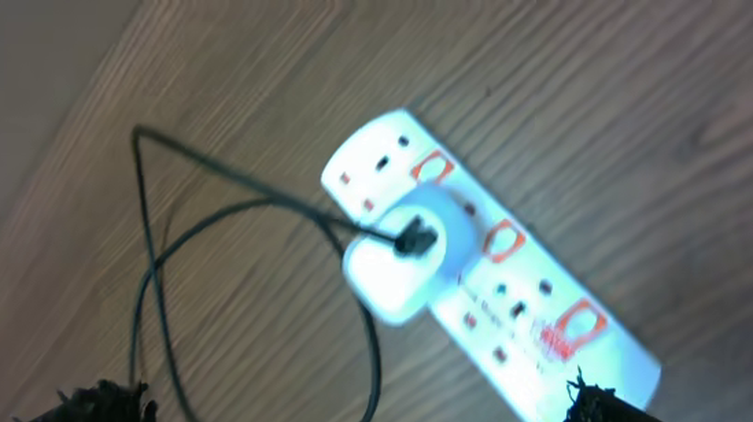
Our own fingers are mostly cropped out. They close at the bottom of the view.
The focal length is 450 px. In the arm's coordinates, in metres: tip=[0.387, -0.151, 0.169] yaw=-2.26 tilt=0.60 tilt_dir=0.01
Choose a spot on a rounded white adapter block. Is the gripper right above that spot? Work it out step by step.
Rounded white adapter block: at (395, 281)
Spot straight below the gripper: (474, 317)
Gap right in the picture ≈ -0.034 m
Gap up in the picture ≈ 0.020 m
Picture right, in the arm's axes = (cos(yaw), sin(yaw)) = (cos(-2.26), sin(-2.26)) = (-0.636, -0.772)
Picture up, in the arm's axes = (-sin(yaw), cos(yaw)) = (0.772, -0.636)
Move = gap right × picture right + gap up × picture up = -0.034 × (-0.636, -0.772) + 0.020 × (0.772, -0.636) = (0.037, 0.014) m
New position = tip + move = (0.387, -0.151) + (0.037, 0.014) = (0.424, -0.137) m
Length of the move = √(0.037² + 0.014²) = 0.040 m
Lined up (within 0.02 m)? 0.040 ≥ 0.02, so no
